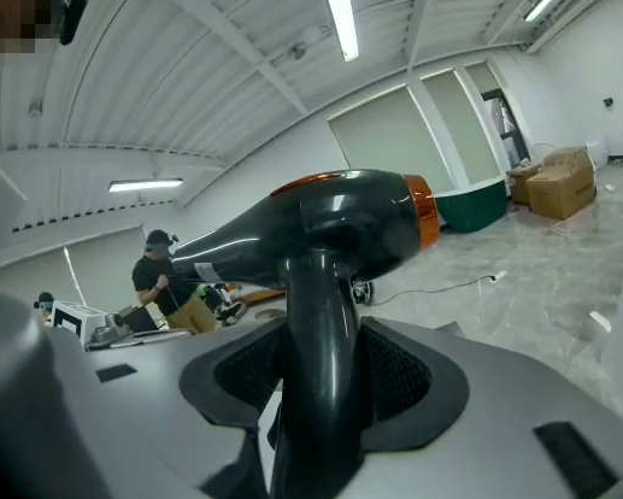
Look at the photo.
**Question:** Does the spot at (436, 84) sit beyond the 0.9 m mark from the camera?
Options: Yes | No
**Answer:** Yes

**Question:** Need the camera-distance difference: the spot at (264, 101) minus the spot at (286, 69).
Options: 1.80 m | 0.25 m | 0.93 m | 0.48 m
**Answer:** 0.48 m

**Question:** what is distance of the spot at (258, 99) to the camera
Options: 1.94 m | 5.31 m | 1.17 m | 3.21 m
**Answer:** 1.94 m

**Question:** Find the depth of the spot at (242, 200).
Options: 3.47 m | 6.68 m | 1.80 m
**Answer:** 3.47 m

